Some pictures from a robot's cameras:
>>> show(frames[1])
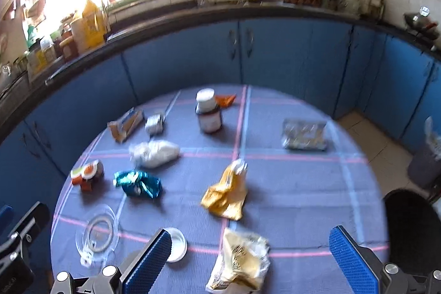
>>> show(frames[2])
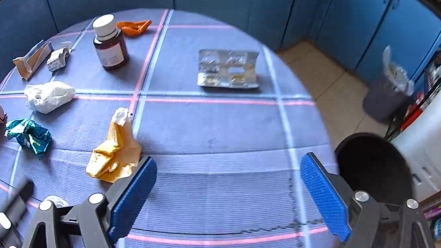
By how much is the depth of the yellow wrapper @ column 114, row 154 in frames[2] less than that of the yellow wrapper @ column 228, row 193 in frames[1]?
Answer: 8.5 cm
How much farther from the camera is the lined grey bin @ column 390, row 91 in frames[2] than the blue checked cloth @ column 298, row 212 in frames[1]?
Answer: 62.3 cm
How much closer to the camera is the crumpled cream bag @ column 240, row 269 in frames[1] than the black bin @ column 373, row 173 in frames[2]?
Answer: 16.6 cm
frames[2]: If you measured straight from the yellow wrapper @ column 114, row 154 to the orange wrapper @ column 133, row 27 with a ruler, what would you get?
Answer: approx. 23.1 cm
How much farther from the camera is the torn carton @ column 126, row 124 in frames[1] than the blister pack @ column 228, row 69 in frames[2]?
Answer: 9.1 cm
